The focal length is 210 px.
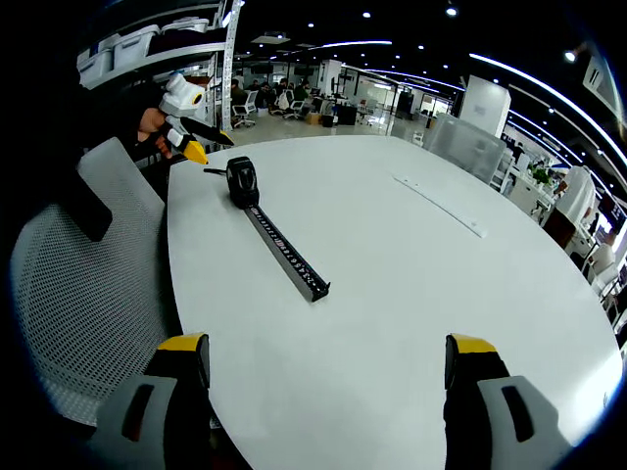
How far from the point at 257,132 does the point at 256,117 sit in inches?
53.73

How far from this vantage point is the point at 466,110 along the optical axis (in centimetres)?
323.2

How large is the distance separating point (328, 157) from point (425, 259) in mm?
468

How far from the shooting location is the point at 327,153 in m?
0.67

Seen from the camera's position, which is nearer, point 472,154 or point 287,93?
point 472,154

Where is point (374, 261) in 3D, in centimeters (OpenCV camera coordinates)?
(8.3, 3.3, 31.2)

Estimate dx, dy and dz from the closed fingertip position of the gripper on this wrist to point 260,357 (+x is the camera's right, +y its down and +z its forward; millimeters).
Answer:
(-68, 62, 62)

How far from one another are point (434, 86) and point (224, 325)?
23.664 ft

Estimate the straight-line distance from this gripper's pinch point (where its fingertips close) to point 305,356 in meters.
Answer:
0.10

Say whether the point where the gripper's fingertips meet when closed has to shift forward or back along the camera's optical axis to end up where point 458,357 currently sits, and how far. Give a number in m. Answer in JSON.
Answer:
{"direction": "back", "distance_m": 0.054}

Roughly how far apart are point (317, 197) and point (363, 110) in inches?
225.40

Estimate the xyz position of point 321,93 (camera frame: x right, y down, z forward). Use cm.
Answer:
(1.9, -390.3, 450.6)

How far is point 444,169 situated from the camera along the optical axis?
29.45 inches

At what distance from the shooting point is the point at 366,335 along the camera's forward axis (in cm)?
22.1

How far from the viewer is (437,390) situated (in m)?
0.17

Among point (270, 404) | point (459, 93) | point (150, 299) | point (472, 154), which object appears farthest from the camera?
point (459, 93)

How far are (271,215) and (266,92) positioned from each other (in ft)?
17.94

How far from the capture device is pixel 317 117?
386.0cm

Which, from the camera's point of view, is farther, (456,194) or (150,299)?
(456,194)

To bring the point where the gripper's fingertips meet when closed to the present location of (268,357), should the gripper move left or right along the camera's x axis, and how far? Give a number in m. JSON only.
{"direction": "left", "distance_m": 0.059}

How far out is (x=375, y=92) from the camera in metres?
4.80

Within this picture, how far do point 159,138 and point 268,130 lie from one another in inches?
142.37

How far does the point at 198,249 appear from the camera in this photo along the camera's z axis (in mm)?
289

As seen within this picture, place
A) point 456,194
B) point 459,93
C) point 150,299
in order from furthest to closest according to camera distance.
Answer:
point 459,93
point 456,194
point 150,299

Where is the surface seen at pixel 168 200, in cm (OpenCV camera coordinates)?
(-36.0, -9.5, 38.5)

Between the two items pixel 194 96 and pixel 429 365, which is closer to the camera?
pixel 429 365

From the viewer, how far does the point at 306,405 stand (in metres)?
0.15
